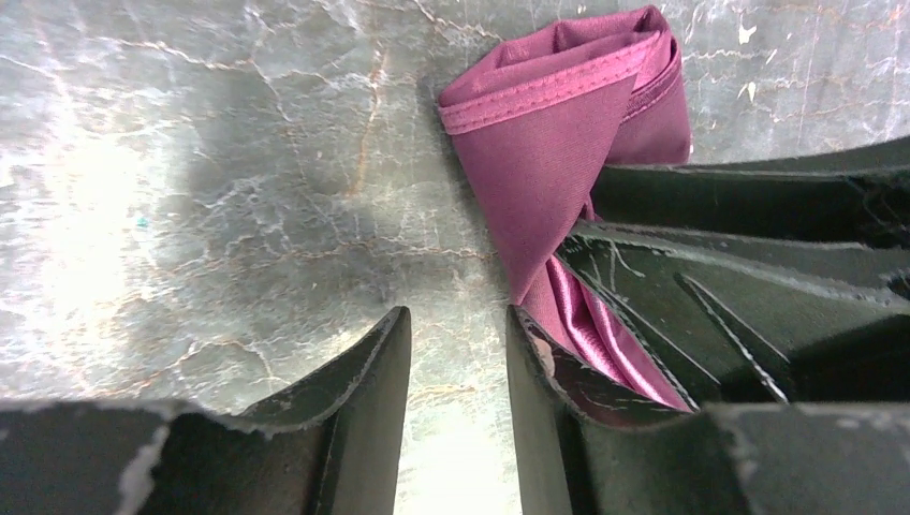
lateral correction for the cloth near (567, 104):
right
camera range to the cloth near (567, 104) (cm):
12.3
